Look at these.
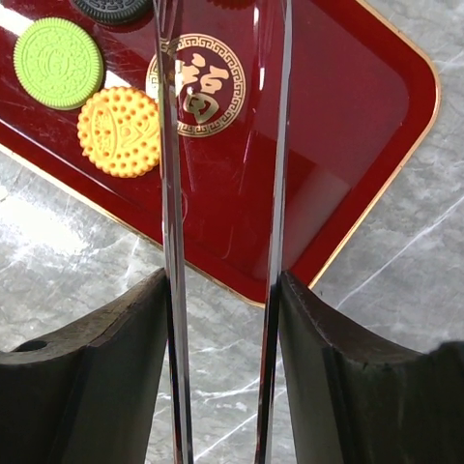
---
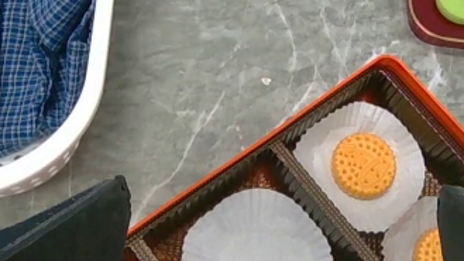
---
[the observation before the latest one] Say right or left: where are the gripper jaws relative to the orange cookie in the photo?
Right.
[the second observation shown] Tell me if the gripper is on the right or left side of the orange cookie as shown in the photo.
Left.
